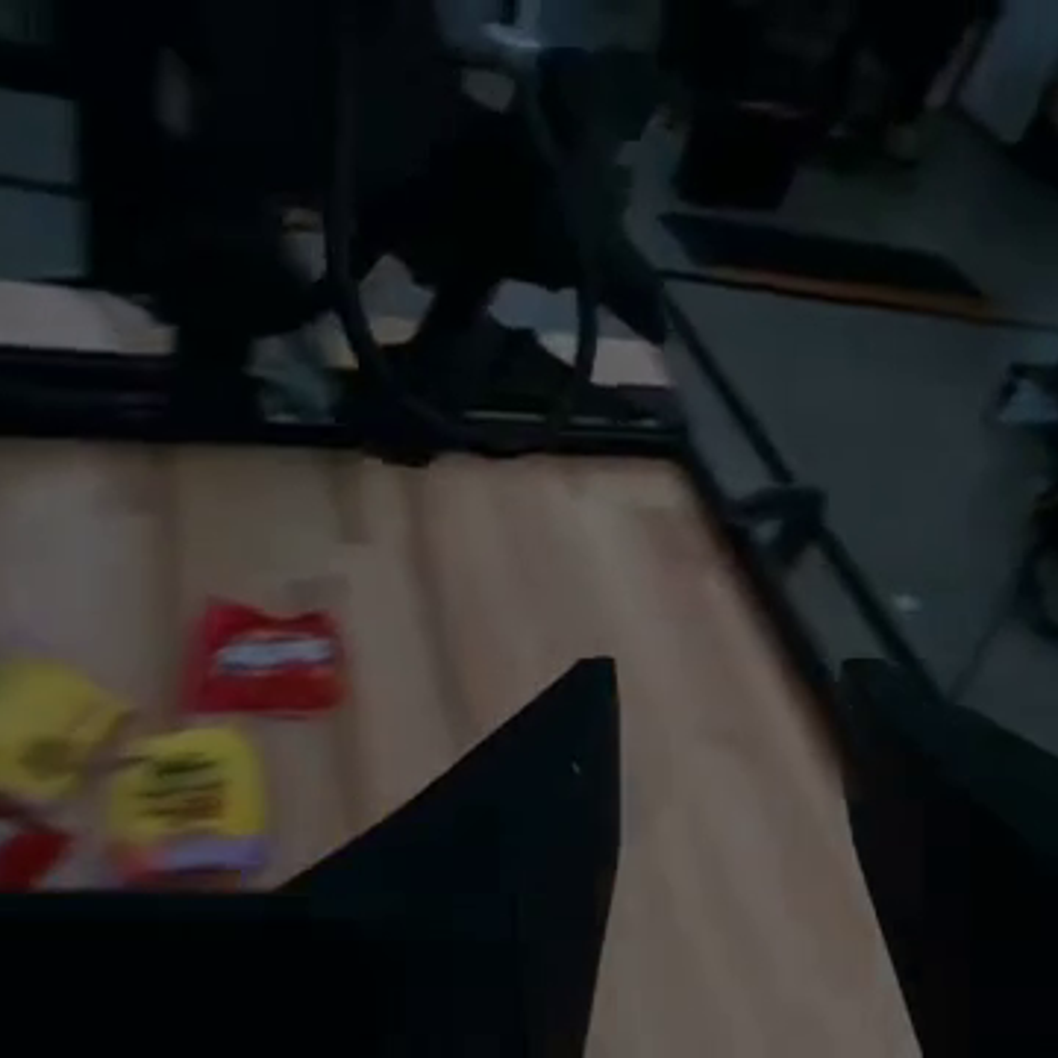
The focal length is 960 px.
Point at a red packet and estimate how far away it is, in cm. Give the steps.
Pixel: (265, 659)
Edges: (193, 656), (343, 662)
Apparent size = sqrt((343 - 193)^2 + (662 - 656)^2) = 150 px
Actual size ≈ 7.8 cm
Distance = focal length * actual size / apparent size = 960 * 7.8 / 150 = 49.9 cm
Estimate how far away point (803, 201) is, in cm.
419.7
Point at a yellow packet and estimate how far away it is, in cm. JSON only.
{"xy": [24, 724], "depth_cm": 44.5}
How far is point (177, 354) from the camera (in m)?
0.624
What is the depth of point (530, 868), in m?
0.062
